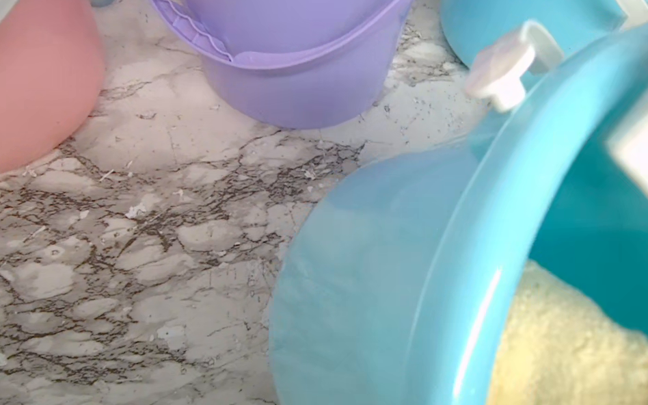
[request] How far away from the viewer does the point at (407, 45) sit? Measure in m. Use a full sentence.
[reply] Seen from the camera, the point at (407, 45) lies at a depth of 0.445 meters.
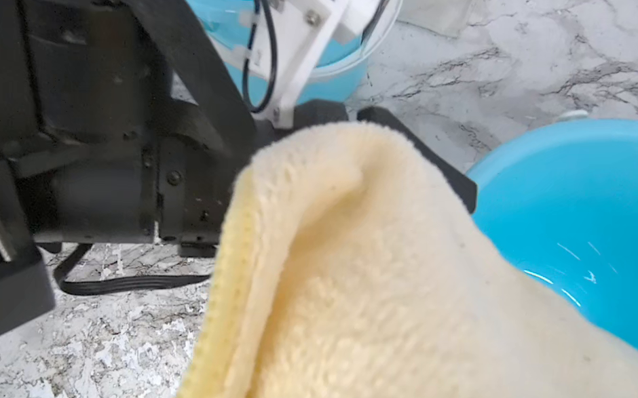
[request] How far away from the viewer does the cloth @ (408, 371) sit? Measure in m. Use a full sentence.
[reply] Seen from the camera, the cloth @ (408, 371) lies at a depth of 0.068 meters.
